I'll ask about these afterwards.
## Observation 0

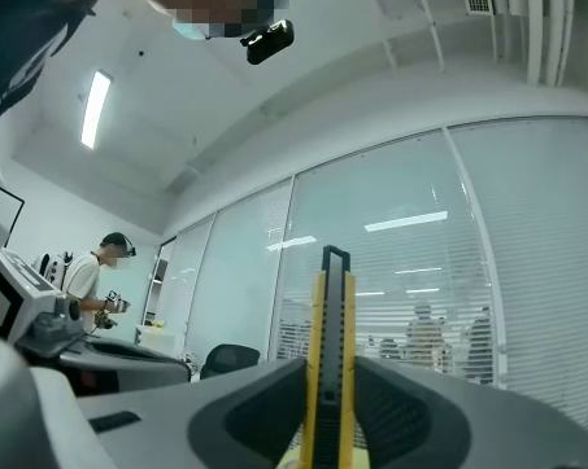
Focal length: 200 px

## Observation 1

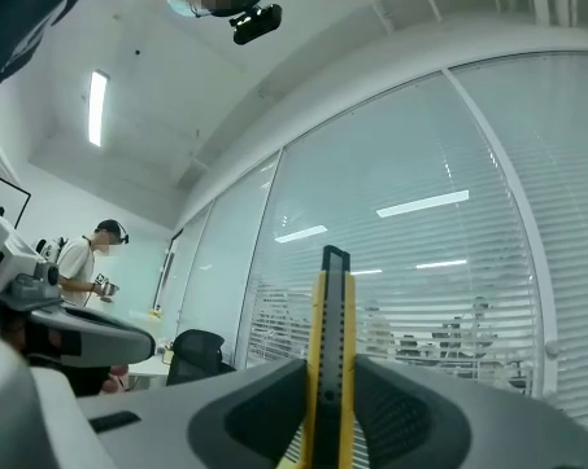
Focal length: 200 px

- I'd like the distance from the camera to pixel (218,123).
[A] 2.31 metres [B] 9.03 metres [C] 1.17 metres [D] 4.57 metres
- A
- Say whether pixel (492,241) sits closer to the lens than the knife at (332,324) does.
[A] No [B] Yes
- A
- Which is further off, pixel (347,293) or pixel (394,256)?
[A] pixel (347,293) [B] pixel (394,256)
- B
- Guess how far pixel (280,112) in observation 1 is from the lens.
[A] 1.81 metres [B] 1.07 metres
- A
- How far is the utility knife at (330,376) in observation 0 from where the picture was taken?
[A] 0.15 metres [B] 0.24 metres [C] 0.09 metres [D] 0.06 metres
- C
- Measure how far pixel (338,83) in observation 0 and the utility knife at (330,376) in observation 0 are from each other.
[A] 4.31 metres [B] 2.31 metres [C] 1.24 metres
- B
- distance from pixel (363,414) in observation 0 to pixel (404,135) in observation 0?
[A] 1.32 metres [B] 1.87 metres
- A
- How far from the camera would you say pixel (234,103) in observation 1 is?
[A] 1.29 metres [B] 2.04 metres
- B
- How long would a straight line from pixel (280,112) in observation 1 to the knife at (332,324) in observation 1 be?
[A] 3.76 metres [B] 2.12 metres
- B
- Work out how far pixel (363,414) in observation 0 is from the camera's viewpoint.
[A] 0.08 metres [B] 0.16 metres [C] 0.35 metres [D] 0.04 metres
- A
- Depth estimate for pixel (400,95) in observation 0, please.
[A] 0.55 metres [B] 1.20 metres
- B
